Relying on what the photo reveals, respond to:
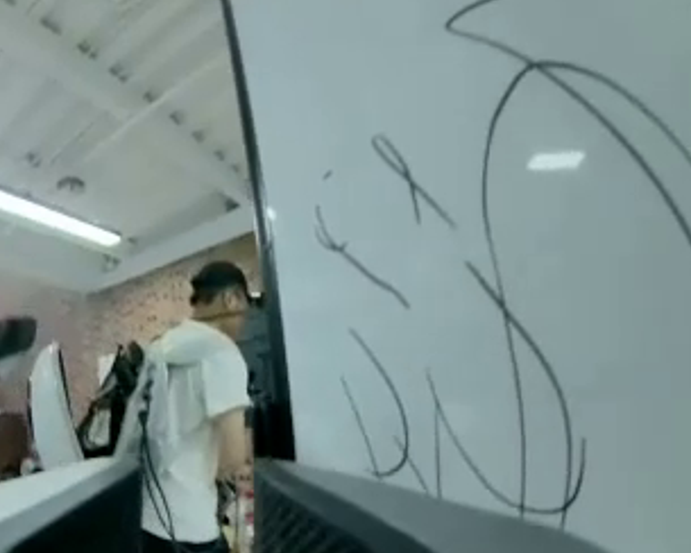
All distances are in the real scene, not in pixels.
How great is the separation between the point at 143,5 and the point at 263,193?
1.768 meters

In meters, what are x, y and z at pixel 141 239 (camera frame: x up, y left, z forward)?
(0.426, 2.109, 3.174)

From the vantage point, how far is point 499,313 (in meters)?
0.116

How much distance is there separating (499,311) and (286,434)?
0.160 m

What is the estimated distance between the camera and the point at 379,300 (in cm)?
16.0

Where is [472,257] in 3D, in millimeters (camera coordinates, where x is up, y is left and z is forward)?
(7, -44, 125)

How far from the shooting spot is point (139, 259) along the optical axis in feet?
10.048

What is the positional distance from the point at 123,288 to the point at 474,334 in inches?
146.89

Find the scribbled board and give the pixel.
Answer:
(610, 162)

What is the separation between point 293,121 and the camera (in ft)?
0.731

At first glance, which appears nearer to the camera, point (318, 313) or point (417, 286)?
point (417, 286)

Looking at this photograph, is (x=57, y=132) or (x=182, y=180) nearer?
(x=57, y=132)

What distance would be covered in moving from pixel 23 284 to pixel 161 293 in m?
3.350

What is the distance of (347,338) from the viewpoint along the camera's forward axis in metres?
0.175

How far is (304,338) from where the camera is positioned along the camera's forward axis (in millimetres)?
205

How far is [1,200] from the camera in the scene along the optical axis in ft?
4.607

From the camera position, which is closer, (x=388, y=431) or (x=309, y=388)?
(x=388, y=431)

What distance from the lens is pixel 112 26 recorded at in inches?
47.85
